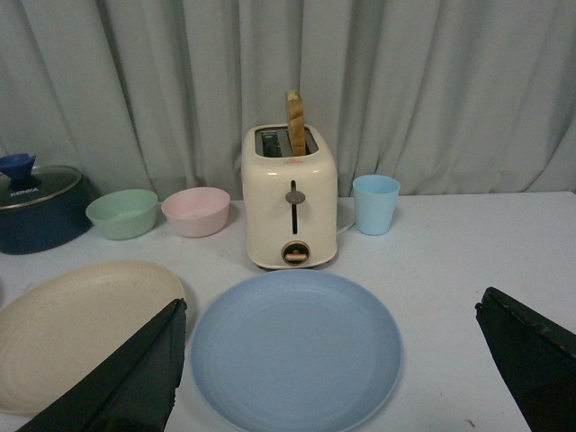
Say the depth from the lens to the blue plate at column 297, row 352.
The camera sees the blue plate at column 297, row 352 at a depth of 15.4 inches.
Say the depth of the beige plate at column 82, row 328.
The camera sees the beige plate at column 82, row 328 at a depth of 17.0 inches.
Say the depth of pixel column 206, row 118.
The camera sees pixel column 206, row 118 at a depth of 23.8 inches.
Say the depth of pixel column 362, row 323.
The camera sees pixel column 362, row 323 at a depth of 16.6 inches.
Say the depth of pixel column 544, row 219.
The camera sees pixel column 544, row 219 at a depth of 25.0 inches.
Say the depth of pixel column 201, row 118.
The camera sees pixel column 201, row 118 at a depth of 23.8 inches.
